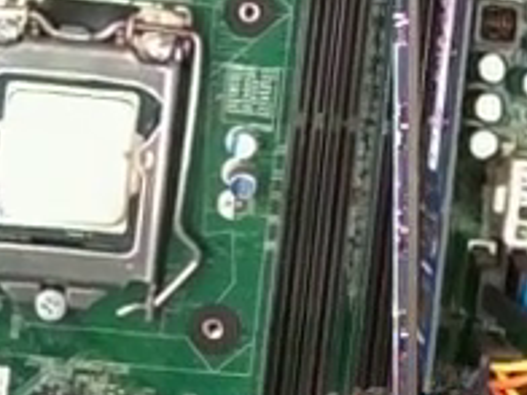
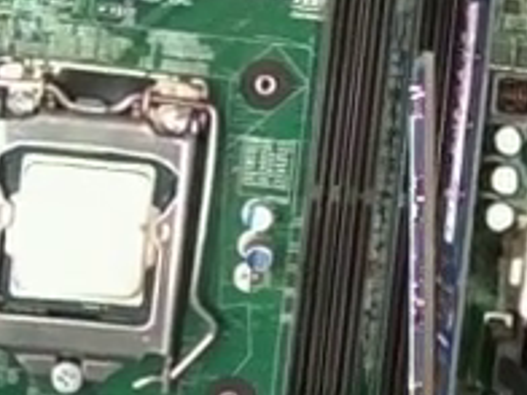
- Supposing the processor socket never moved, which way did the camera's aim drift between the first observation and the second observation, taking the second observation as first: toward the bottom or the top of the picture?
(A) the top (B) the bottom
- B
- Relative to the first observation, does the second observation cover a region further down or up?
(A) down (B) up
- B
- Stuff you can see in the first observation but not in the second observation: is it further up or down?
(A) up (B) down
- B
